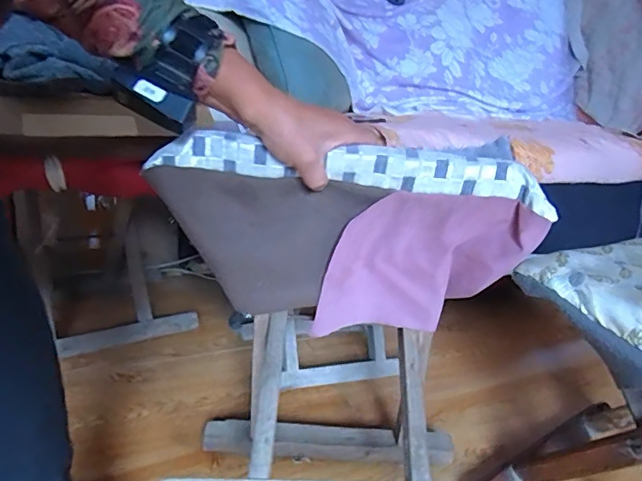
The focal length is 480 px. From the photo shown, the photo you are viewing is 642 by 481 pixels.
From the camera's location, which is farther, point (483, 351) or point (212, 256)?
point (483, 351)

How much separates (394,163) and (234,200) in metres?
0.161

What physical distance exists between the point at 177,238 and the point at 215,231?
0.701 metres

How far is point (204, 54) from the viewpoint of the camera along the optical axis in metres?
0.413

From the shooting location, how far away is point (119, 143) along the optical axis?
2.334 ft

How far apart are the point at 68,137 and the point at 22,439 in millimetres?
528

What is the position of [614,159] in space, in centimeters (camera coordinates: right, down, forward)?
(67.8, -18.8, 108.1)

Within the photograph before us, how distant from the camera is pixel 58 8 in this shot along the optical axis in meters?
0.383

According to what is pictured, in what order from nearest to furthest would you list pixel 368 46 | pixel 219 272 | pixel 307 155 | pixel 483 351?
pixel 307 155
pixel 219 272
pixel 483 351
pixel 368 46

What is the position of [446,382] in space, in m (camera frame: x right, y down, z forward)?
(0.213, 0.240, 0.818)

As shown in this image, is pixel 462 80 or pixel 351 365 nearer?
pixel 351 365

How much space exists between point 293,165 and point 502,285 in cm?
100.2

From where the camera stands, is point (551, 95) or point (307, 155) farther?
point (551, 95)

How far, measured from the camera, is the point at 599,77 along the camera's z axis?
1515 mm

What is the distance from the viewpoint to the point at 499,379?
33.45 inches

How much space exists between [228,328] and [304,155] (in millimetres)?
548

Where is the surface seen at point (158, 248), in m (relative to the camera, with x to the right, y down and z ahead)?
(-0.367, 0.017, 1.121)

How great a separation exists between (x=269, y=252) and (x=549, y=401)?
1.881ft

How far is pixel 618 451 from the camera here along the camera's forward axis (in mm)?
485

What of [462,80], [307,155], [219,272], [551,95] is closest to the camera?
[307,155]

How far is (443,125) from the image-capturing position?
4.118 feet

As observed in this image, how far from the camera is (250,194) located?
48.2 cm

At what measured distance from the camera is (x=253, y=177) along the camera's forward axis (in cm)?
47.6
